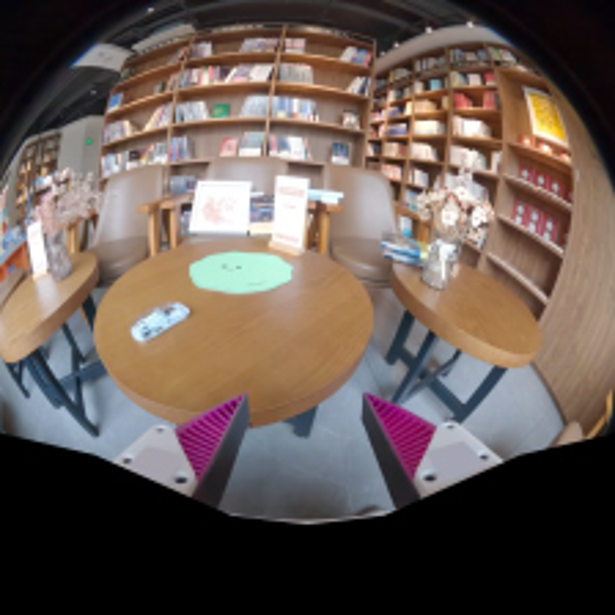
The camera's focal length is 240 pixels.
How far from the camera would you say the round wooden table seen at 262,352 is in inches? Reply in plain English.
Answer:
14 inches.
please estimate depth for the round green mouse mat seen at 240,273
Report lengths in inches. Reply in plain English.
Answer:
About 21 inches from the camera.
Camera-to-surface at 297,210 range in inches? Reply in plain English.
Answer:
24 inches from the camera.
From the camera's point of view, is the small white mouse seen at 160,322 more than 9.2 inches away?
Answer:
yes
